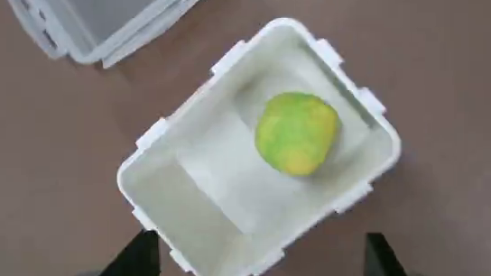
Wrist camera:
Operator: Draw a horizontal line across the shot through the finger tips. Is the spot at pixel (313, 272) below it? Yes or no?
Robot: yes
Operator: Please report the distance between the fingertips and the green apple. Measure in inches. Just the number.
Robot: 7
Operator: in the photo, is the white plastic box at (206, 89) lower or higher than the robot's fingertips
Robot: higher
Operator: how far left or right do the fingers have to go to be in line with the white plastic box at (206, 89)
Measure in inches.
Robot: 2 to the left
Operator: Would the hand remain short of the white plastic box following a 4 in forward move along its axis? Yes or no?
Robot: yes
